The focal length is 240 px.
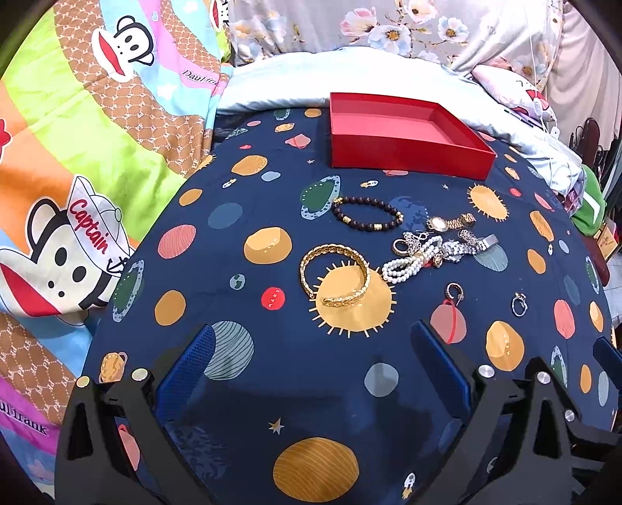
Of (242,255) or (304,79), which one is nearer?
(242,255)

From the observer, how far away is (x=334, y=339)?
166 mm

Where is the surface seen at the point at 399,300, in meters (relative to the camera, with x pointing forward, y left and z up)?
(0.182, -0.072, -0.039)

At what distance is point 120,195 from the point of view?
0.852ft

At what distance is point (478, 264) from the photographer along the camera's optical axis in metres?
0.198

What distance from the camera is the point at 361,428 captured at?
0.123m

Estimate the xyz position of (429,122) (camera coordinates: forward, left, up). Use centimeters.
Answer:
(41.9, -25.8, 28.4)

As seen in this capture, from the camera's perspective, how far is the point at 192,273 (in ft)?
0.675

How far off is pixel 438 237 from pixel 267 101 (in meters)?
0.447

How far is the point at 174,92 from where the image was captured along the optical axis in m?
0.399

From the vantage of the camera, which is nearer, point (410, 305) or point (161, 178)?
point (410, 305)

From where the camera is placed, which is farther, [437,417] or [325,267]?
[325,267]

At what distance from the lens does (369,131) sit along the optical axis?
0.379 meters

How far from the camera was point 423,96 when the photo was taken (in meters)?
0.472

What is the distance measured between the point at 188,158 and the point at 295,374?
0.405m

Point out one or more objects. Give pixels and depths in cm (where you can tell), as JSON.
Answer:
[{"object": "gold bangle", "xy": [335, 278]}, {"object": "gold watch", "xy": [451, 223], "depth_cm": 23.1}, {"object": "silver ring", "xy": [518, 303]}, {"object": "empty red box", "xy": [404, 134]}, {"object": "navy planet-print cloth", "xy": [271, 389], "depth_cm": 14.3}, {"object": "pearl bracelet", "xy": [412, 260]}]

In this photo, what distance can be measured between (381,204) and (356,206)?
1.08 inches

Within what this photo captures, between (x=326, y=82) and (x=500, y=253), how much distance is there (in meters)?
0.556
